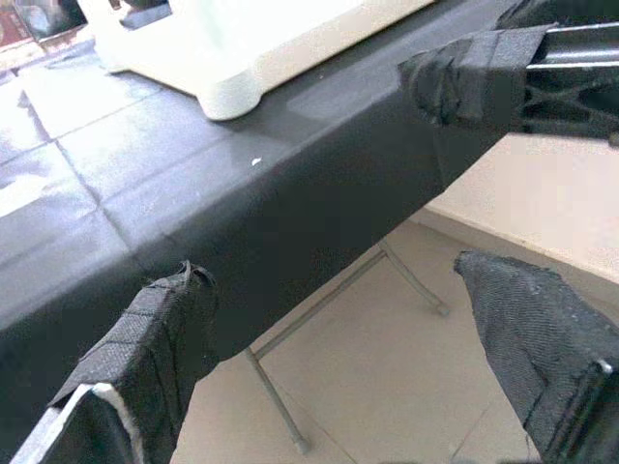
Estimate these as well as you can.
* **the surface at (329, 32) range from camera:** 38.8 cm
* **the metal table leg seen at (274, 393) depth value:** 82.3 cm
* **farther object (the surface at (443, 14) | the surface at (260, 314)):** the surface at (443, 14)
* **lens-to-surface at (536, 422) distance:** 7.0 cm
